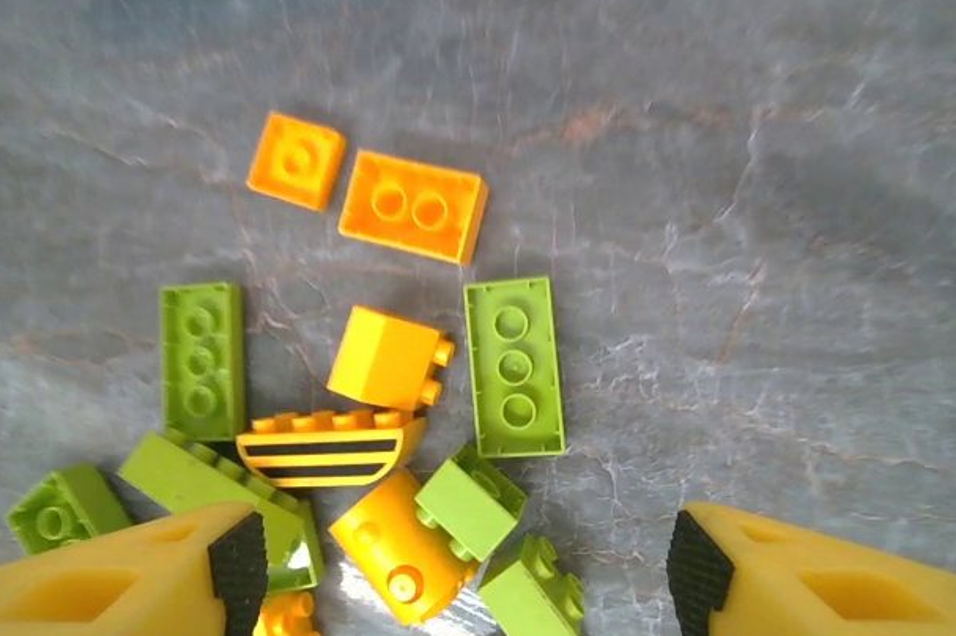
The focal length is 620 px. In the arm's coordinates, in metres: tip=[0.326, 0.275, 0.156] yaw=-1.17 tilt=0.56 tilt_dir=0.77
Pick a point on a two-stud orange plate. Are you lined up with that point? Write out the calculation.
Two-stud orange plate: at (413, 207)
Spot straight below the gripper: (548, 417)
Gap right in the picture ≈ -0.047 m
Gap up in the picture ≈ 0.077 m
Picture right, in the arm's axes = (cos(yaw), sin(yaw)) = (cos(-1.17), sin(-1.17)) = (0.390, -0.921)
Picture up, in the arm's axes = (-sin(yaw), cos(yaw)) = (0.921, 0.390)
Move = gap right · picture right + gap up · picture up = -0.047 · (0.390, -0.921) + 0.077 · (0.921, 0.390) = (0.053, 0.073) m
New position = tip + move = (0.326, 0.275) + (0.053, 0.073) = (0.379, 0.348) m
Length of the move = √(0.053² + 0.073²) = 0.090 m
Lined up (within 0.02 m)? 0.090 ≥ 0.02, so no
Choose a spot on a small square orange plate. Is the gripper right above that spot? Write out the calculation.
Small square orange plate: at (296, 159)
Spot straight below the gripper: (548, 417)
Gap right in the picture ≈ -0.099 m
Gap up in the picture ≈ 0.102 m
Picture right, in the arm's axes = (cos(yaw), sin(yaw)) = (cos(-1.17), sin(-1.17)) = (0.390, -0.921)
Picture up, in the arm's axes = (-sin(yaw), cos(yaw)) = (0.921, 0.390)
Move = gap right · picture right + gap up · picture up = -0.099 · (0.390, -0.921) + 0.102 · (0.921, 0.390) = (0.055, 0.131) m
New position = tip + move = (0.326, 0.275) + (0.055, 0.131) = (0.381, 0.406) m
Length of the move = √(0.055² + 0.131²) = 0.142 m
Lined up (within 0.02 m)? 0.142 ≥ 0.02, so no
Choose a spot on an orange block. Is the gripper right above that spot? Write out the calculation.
Orange block: at (388, 359)
Spot straight below the gripper: (548, 417)
Gap right in the picture ≈ -0.055 m
Gap up in the picture ≈ 0.022 m
Picture right, in the arm's axes = (cos(yaw), sin(yaw)) = (cos(-1.17), sin(-1.17)) = (0.390, -0.921)
Picture up, in the arm's axes = (-sin(yaw), cos(yaw)) = (0.921, 0.390)
Move = gap right · picture right + gap up · picture up = -0.055 · (0.390, -0.921) + 0.022 · (0.921, 0.390) = (-0.001, 0.059) m
New position = tip + move = (0.326, 0.275) + (-0.001, 0.059) = (0.325, 0.334) m
Length of the move = √((-0.001)² + 0.059²) = 0.059 m
Lined up (within 0.02 m)? 0.059 ≥ 0.02, so no
